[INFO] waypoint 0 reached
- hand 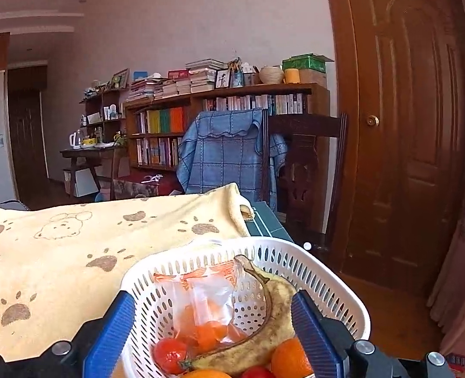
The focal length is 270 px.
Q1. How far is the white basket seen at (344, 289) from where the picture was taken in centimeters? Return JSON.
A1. {"estimate_cm": 18.0}

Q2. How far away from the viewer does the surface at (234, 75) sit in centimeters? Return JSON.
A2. {"estimate_cm": 152.1}

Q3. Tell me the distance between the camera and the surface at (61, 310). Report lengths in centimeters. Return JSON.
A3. {"estimate_cm": 23.0}

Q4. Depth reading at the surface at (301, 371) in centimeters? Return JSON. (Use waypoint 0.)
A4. {"estimate_cm": 14.2}

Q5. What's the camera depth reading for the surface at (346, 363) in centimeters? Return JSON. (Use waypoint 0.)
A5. {"estimate_cm": 6.2}

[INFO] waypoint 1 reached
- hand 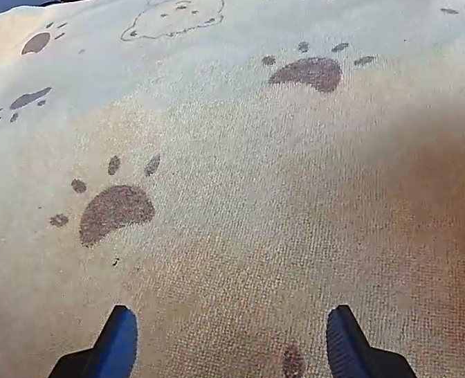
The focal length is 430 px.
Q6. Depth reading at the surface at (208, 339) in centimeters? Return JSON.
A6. {"estimate_cm": 16.3}

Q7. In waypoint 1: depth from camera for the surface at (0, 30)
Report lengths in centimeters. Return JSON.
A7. {"estimate_cm": 47.5}

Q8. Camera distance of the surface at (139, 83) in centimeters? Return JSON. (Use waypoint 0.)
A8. {"estimate_cm": 193.9}

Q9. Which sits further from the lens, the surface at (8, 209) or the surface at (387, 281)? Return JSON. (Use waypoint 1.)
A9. {"estimate": "surface at (8, 209)"}

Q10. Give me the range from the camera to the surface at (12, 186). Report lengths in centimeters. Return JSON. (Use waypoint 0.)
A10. {"estimate_cm": 279.9}

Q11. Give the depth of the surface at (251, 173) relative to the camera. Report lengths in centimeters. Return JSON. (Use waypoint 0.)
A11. {"estimate_cm": 132.9}

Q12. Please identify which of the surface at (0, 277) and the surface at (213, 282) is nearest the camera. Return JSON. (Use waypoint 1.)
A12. {"estimate": "surface at (213, 282)"}

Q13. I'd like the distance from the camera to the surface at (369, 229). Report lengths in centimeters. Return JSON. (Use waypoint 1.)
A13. {"estimate_cm": 17.9}

